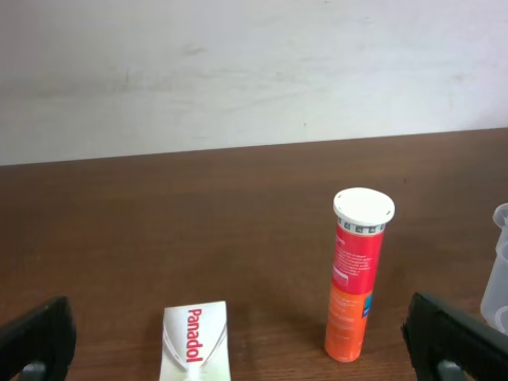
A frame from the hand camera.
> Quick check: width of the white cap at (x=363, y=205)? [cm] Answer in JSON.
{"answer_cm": 3.5}
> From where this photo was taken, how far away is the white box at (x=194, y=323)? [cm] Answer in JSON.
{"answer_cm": 26.2}
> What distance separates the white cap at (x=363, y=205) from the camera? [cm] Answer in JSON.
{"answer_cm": 20.0}
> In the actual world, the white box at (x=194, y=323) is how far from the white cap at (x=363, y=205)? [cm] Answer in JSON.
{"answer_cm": 15.4}
